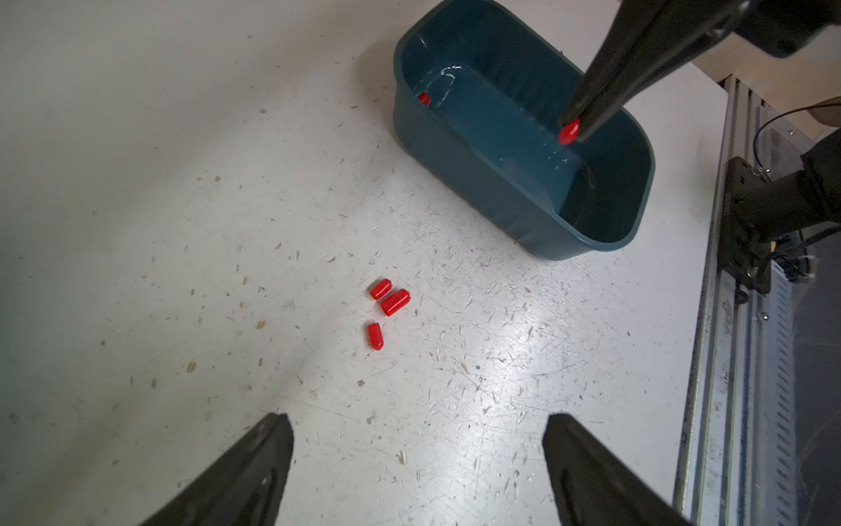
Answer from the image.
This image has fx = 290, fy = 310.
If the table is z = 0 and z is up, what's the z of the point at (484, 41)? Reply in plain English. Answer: It's 3.3 cm up.
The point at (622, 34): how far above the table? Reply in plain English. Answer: It's 16.9 cm up.
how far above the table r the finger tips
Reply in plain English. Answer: The drop is 12.7 cm.
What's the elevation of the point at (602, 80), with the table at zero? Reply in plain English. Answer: Its height is 15.7 cm.
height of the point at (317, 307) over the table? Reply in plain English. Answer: It's 0.0 cm up.
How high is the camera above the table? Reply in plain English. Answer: It's 23.0 cm up.
